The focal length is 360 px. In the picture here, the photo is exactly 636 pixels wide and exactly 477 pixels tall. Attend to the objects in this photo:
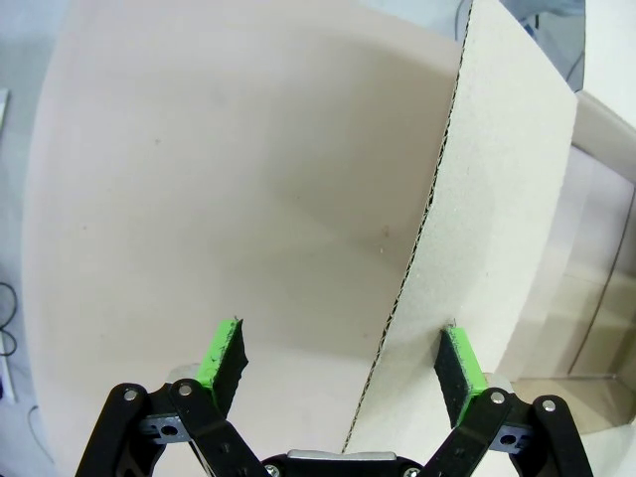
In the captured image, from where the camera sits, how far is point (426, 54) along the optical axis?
0.831 feet

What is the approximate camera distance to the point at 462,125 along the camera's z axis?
110mm

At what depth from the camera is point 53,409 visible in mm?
298

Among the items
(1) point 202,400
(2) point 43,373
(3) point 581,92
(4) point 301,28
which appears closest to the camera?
(1) point 202,400

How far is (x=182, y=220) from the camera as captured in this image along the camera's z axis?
268 millimetres

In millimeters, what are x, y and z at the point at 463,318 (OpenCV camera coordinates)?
(61, 31, 141)

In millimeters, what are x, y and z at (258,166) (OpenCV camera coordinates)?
(-44, -58, 264)

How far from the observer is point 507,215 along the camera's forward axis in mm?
134

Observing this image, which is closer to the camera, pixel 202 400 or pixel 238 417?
pixel 202 400

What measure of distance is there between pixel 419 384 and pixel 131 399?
0.113 metres

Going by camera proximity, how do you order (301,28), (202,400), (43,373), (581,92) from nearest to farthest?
(202,400) < (581,92) < (301,28) < (43,373)

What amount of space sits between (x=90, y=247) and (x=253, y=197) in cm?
15.1

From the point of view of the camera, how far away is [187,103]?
0.248 meters

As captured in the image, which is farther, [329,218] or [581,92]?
[329,218]

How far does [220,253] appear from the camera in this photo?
27.7 cm

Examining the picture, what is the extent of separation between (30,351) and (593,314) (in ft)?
2.061

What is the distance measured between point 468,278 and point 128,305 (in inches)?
10.62

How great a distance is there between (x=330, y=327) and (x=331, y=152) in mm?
143

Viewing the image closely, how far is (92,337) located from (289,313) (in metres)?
0.190

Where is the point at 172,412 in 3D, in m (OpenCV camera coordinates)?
(-0.041, 0.047, 0.087)

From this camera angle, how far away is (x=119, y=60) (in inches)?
9.19

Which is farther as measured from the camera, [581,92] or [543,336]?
[543,336]

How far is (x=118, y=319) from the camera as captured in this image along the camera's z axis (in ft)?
0.925
